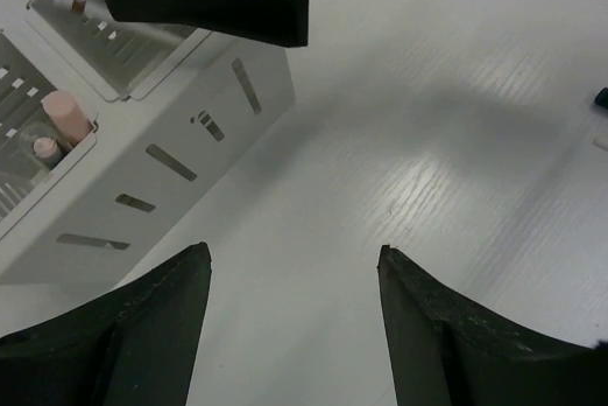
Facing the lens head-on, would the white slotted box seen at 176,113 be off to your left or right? Right
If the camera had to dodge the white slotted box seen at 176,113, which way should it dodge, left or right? Right
